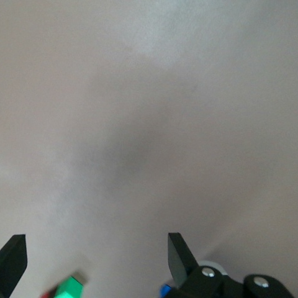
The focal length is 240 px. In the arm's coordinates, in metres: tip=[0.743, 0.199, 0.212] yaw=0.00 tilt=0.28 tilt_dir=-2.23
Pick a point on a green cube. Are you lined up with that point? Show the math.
Green cube: at (71, 288)
Going straight down, the gripper lands at: (129, 142)
Gap right in the picture ~ -0.105 m
Gap up in the picture ~ -0.294 m
Picture right, in the arm's axes = (cos(yaw), sin(yaw)) = (cos(0.00), sin(0.00)) = (1.000, 0.000)
Picture up, in the arm's axes = (-sin(yaw), cos(yaw)) = (0.000, 1.000)
Move = gap right * picture right + gap up * picture up = -0.105 * (1.000, 0.000) + (-0.294) * (0.000, 1.000) = (-0.105, -0.294) m
Goal = tip + move = (0.743, 0.199) + (-0.105, -0.294) = (0.638, -0.095) m
Length of the move = sqrt((-0.105)**2 + (-0.294)**2) = 0.312 m
Lined up (within 0.02 m)? 0.312 >= 0.02, so no
